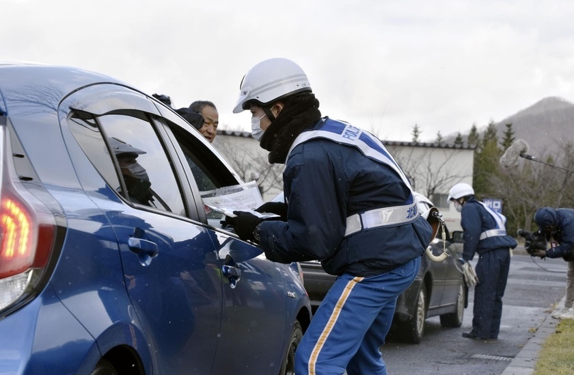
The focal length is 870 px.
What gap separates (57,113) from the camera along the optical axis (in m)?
2.69

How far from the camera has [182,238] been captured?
10.5 ft

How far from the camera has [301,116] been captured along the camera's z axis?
383cm

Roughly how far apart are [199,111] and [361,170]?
13.5 feet

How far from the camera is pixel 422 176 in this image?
178ft

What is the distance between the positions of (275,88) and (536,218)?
8.54 metres

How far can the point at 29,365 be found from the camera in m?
2.17

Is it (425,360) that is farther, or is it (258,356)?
(425,360)

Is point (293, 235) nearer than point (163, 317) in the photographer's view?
No

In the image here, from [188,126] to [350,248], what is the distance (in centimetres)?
97

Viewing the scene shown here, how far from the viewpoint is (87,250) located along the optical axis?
8.14ft

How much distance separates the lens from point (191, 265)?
3194mm

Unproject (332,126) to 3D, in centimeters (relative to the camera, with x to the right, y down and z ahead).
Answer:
(20, -27, 378)

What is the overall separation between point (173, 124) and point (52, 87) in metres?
1.13

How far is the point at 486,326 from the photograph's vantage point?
399 inches

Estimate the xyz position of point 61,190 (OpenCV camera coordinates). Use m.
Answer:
(-0.65, 0.01, 2.50)

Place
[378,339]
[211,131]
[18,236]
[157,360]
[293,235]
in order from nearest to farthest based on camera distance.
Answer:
[18,236] < [157,360] < [293,235] < [378,339] < [211,131]

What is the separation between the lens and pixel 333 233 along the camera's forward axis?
142 inches

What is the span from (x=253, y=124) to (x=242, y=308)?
34.9 inches

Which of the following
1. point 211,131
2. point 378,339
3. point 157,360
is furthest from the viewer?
point 211,131

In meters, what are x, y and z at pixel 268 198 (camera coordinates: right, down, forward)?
(-1.16, 0.65, 53.70)

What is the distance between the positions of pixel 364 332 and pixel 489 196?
215 feet
